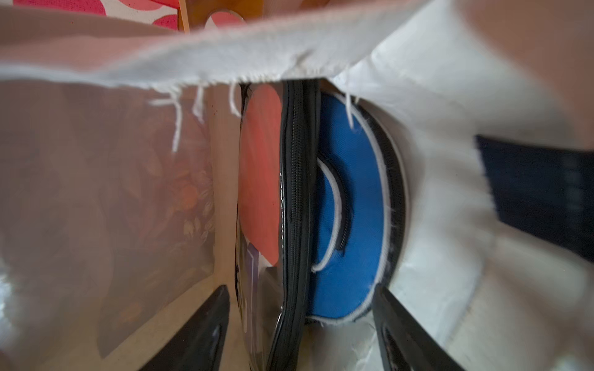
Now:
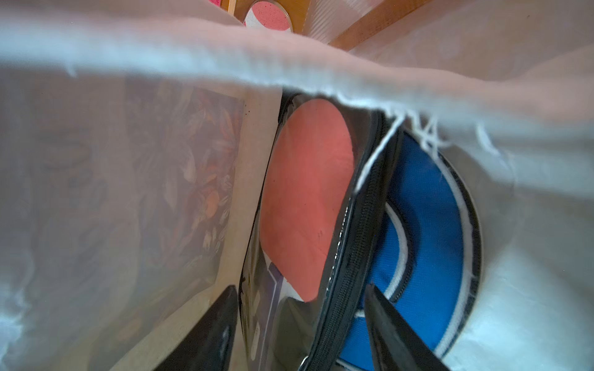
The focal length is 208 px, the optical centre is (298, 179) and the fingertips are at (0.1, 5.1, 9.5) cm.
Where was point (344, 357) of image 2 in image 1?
[318, 312]
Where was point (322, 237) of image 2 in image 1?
[274, 205]
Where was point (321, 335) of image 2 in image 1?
[287, 288]
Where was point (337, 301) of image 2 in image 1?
[291, 254]
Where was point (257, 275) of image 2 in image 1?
[241, 259]
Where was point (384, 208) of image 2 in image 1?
[316, 163]
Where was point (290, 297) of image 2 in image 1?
[264, 266]
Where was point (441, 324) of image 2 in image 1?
[375, 257]
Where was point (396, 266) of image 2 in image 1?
[334, 216]
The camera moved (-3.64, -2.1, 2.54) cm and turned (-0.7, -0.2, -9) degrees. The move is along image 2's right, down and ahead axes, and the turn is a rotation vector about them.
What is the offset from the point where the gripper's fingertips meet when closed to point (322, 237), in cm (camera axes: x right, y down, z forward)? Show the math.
Match in image 1: (274, 205)
Lens distortion: small
With the camera's turn undone = (274, 205) rotated by (0.7, 0.2, 9) degrees = (271, 198)
Disparity in x = 271 - 322 = -51 px
Pixels from centre = 271 - 298 = -27 px
Depth = (focal length * move right - pixels from centre * move ahead) / disparity = (208 * (-3.64) - (-27) * 2.54) / (-51) = (-757.12 - (-68.58)) / (-51) = -688.54 / (-51) = 13.5 cm
Right of the camera ≈ 1.6 cm
Down from the camera ≈ 3.5 cm
From the fingertips = (right, down, depth) - fingertips = (1.6, 3.5, 13.5) - (0.1, 5.1, 9.5) = (1.5, -1.6, 4.0) cm
Between the fingers? no
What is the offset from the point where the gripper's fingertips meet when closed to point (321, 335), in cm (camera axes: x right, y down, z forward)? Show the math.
Match in image 1: (287, 288)
Lens distortion: small
With the camera's turn undone = (287, 288) rotated by (0.7, 0.2, 9) degrees = (271, 282)
Disparity in y = 282 - 335 = -53 px
Pixels from centre = 282 - 179 = 103 px
Depth = (focal length * move down - pixels from centre * move ahead) / disparity = (208 * (-2.1) - 103 * 2.54) / (-53) = (-436.8 - 261.62) / (-53) = -698.42 / (-53) = 13.2 cm
Right of the camera ≈ 1.5 cm
Down from the camera ≈ 9.2 cm
From the fingertips = (right, down, depth) - fingertips = (1.5, 9.2, 13.2) - (0.1, 5.1, 9.5) = (1.4, 4.1, 3.7) cm
Between the fingers? no
